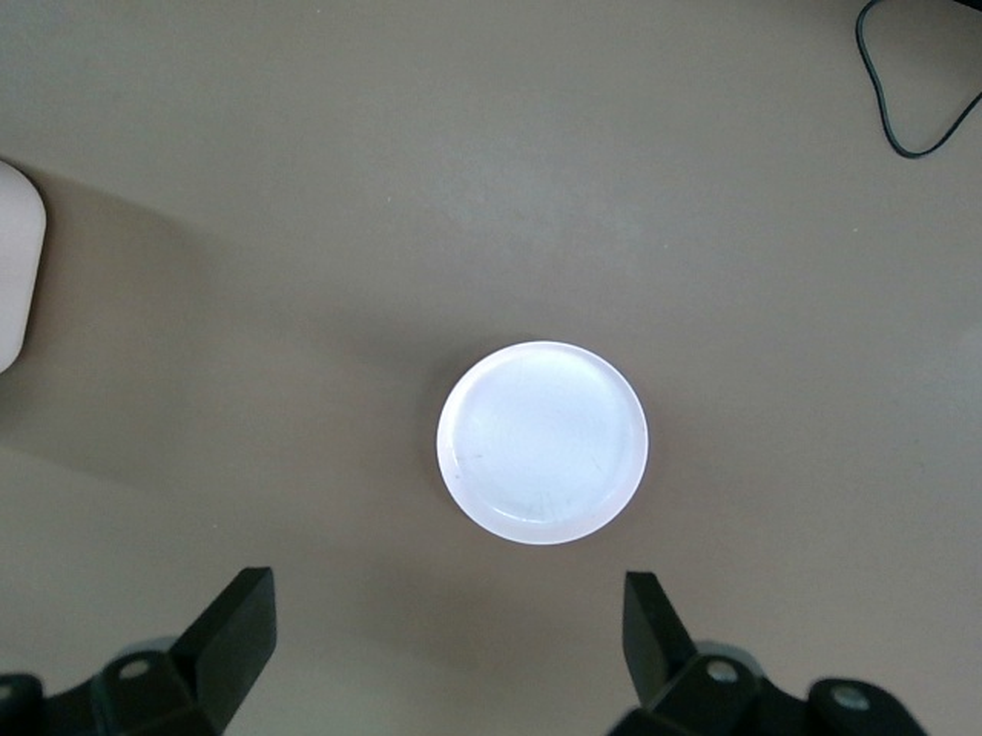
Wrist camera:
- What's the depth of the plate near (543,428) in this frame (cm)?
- Somewhere near 52.9 cm.
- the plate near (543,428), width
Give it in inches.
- 7.2 in, roughly.
